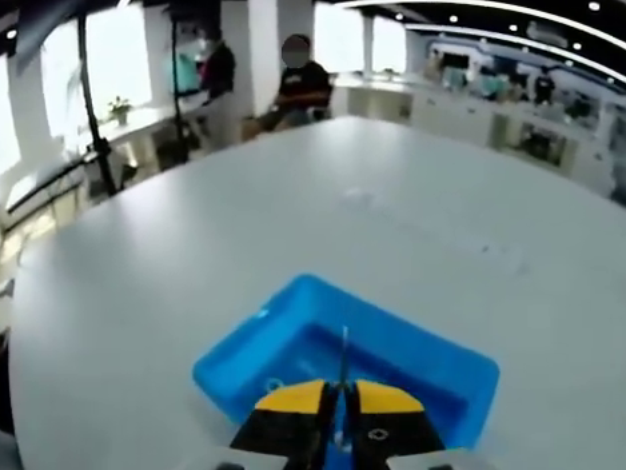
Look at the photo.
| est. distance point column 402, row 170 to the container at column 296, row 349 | 17.8 inches. |
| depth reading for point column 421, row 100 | 87.3 inches. |
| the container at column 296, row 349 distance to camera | 9.0 inches. |
